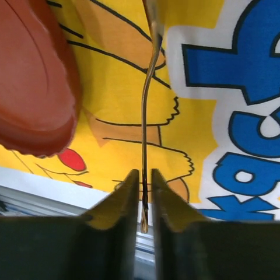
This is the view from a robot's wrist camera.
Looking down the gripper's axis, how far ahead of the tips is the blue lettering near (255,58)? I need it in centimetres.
Ignoring sideways offset, the blue lettering near (255,58) is ahead of the fingertips along the tool axis by 1.0 cm.
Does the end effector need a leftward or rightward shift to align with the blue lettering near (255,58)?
Compared with the jaws, the blue lettering near (255,58) is off to the right.
